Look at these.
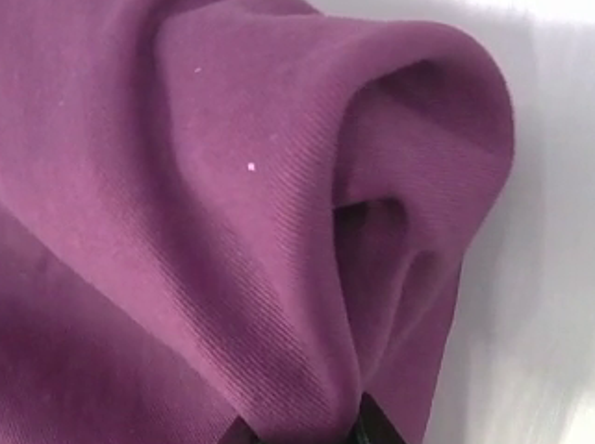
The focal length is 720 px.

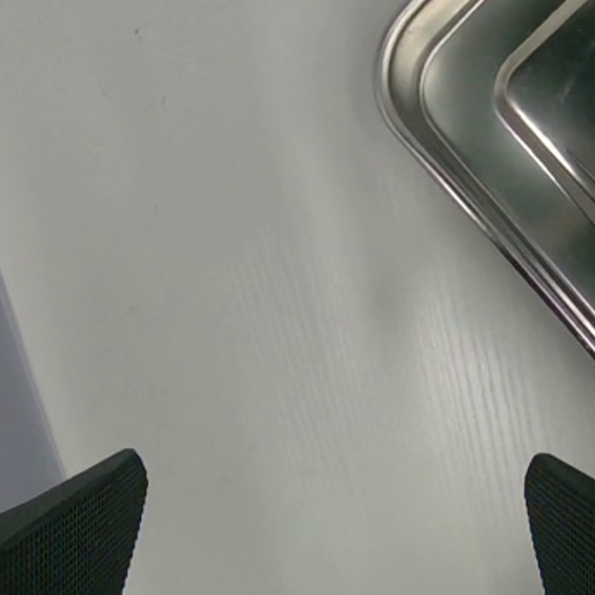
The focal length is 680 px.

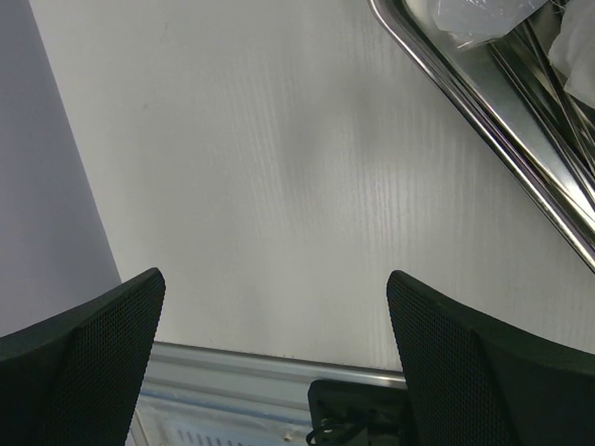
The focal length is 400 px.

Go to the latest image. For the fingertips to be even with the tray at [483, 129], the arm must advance 0.087 metres.
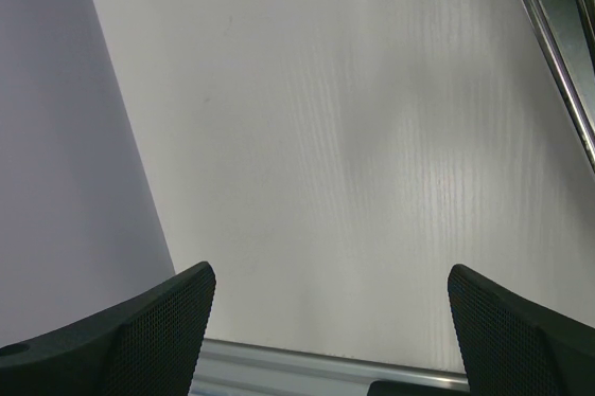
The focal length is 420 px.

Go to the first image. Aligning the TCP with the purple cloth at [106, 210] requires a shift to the left.
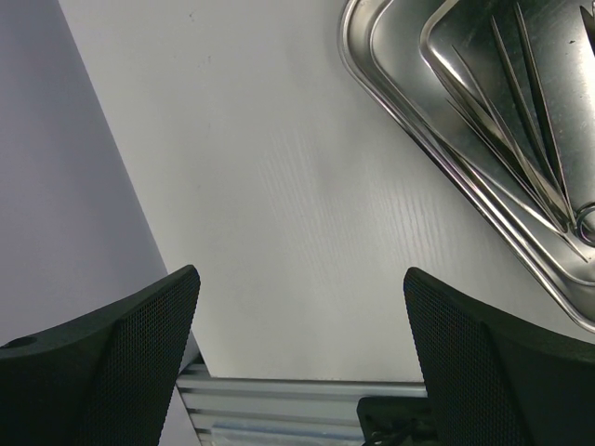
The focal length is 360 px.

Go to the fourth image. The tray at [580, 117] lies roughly 0.152 metres from the fingertips.
